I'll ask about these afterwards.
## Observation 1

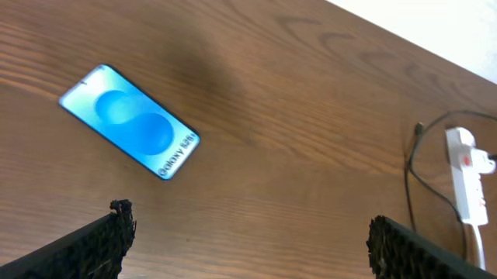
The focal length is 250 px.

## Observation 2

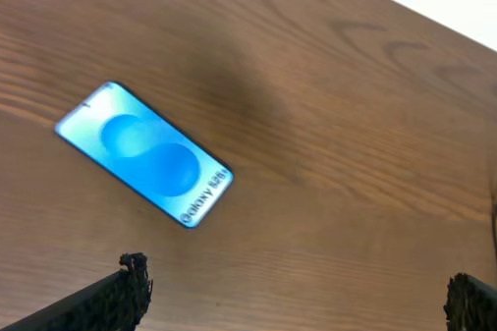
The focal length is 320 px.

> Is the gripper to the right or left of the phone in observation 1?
Right
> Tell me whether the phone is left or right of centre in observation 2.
Left
